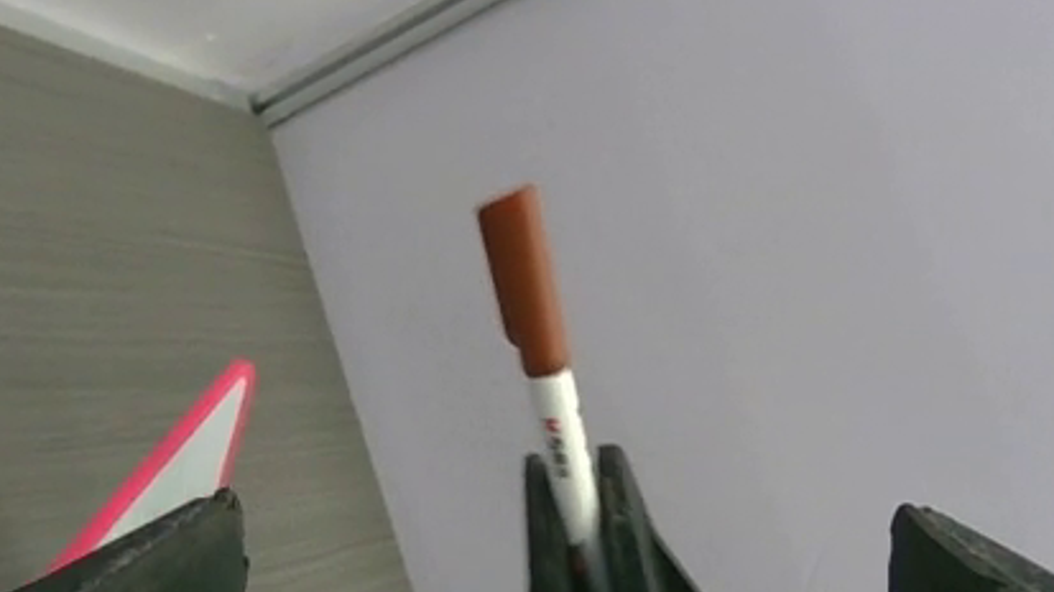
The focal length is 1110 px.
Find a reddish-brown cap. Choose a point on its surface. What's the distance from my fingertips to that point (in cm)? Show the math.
Where the fingertips would meet: at (562, 514), depth: about 14.9 cm
Reddish-brown cap: at (511, 220), depth: about 22.6 cm
Ahead = object depth - fingertip depth = 22.6 - 14.9 = 7.7 cm
Right of the fingertips: about -1.2 cm
Down from the fingertips: about -5.1 cm
Distance = sqrt(ahead^2 + right^2 + down^2) = sqrt(7.7^2 + (-1.2)^2 + (-5.1)^2) = 9.3 cm
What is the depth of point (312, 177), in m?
1.039
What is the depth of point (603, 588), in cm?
25.6
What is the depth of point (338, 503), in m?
0.907
